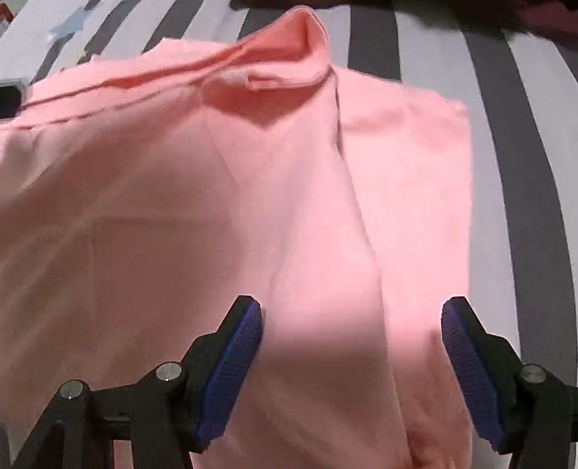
Input: How far away does point column 245, row 115 sit from the point where this was shot?
Output: 8.4 inches
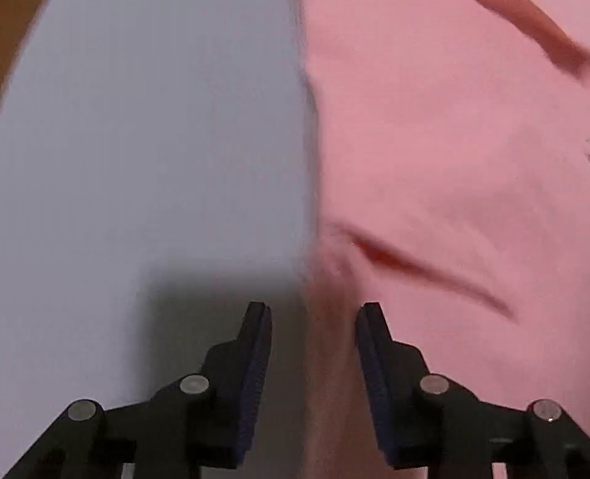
Input: How far away does point column 213, row 164 sit from the point where this was shot?
Output: 5.5 inches
